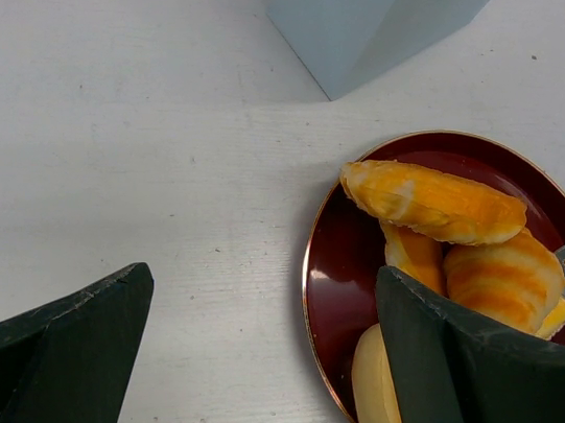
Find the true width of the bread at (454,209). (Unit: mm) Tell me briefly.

Close to 40 millimeters.

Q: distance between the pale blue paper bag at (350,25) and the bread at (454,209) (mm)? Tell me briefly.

Approximately 169 millimeters.

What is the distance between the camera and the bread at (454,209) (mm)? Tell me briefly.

That's 248 millimeters.

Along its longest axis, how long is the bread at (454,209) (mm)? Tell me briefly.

My estimate is 125 millimeters.

